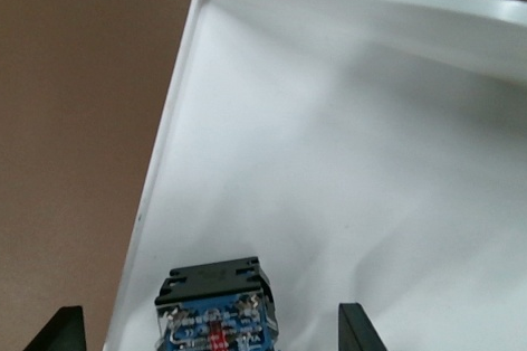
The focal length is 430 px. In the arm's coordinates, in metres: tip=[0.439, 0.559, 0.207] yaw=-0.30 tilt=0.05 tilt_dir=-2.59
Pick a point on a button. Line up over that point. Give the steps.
Button: at (216, 332)
Spot straight below the gripper: (212, 312)
Error right in the image ≈ 0.003 m
Error up in the image ≈ 0.006 m (measured in the arm's xy plane; from this camera angle, the point appears below the landing spot)
Image right, in the arm's axes = (cos(yaw), sin(yaw)) = (cos(-0.30), sin(-0.30)) = (0.955, -0.296)
Image up, in the arm's axes = (-sin(yaw), cos(yaw)) = (0.296, 0.955)
Move = error right * image right + error up * image up = 0.003 * (0.955, -0.296) + 0.006 * (0.296, 0.955) = (0.005, 0.005) m
Target = tip + move = (0.439, 0.559) + (0.005, 0.005) = (0.444, 0.564) m
Distance to move = sqrt(0.005^2 + 0.005^2) = 0.007 m
Lined up before moving (within 0.02 m)? 0.007 < 0.02, so yes
